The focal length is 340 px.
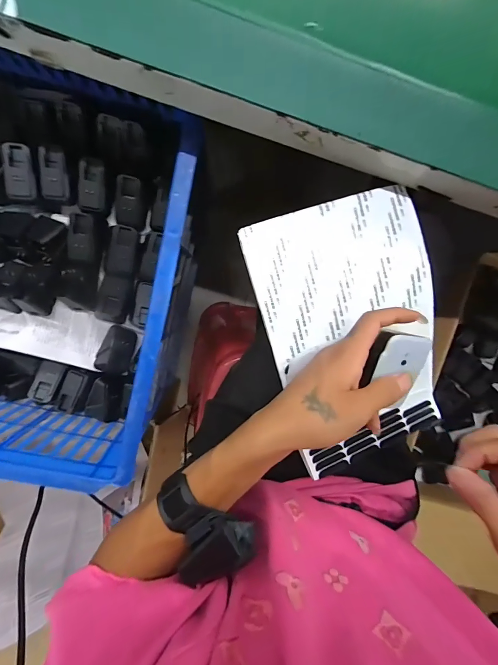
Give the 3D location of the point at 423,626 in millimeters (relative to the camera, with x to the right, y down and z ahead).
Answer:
(130, 219, 252)

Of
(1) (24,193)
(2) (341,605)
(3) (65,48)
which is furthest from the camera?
(1) (24,193)

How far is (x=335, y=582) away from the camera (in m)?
0.28

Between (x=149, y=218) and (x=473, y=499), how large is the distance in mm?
473

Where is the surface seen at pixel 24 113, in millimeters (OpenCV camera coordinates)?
(-275, -268, 414)

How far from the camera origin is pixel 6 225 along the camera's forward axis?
429 mm

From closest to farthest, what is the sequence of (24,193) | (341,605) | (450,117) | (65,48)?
(341,605) → (65,48) → (450,117) → (24,193)

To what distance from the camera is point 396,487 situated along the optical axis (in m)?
0.43

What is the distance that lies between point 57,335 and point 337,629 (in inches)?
18.01

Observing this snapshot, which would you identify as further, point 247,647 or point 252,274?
point 252,274

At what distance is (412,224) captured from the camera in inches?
12.61

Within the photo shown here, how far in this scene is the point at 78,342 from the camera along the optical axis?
0.49 m

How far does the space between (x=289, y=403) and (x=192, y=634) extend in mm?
165

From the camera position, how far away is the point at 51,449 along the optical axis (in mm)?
418

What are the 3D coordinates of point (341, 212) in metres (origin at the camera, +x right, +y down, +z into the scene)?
(0.087, -0.113, 0.319)

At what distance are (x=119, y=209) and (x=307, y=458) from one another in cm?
38.5

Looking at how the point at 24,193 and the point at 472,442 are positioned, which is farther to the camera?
the point at 24,193

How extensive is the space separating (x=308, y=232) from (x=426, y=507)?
370mm

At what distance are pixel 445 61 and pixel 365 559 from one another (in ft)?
4.99

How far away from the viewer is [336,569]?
28.6 centimetres

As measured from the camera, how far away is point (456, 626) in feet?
0.87

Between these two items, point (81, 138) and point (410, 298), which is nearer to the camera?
point (410, 298)

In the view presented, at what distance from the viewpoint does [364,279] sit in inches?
12.84
